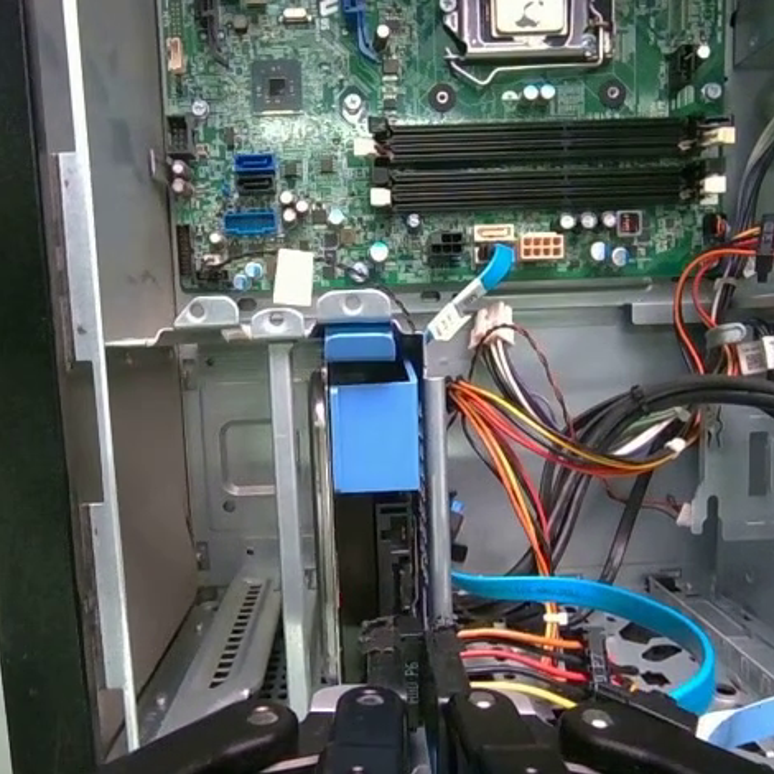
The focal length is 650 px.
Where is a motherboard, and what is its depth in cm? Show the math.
Pixel: (382, 140)
Opposite edges: (167, 147), (722, 147)
Size in the image = 722 - 167 = 555 px
Real size ≈ 24.6 cm
Depth = focal length * real size / size in the image = 650 * 24.6 / 555 = 28.8 cm
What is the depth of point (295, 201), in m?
0.29
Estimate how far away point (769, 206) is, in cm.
30.4
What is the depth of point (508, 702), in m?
0.11
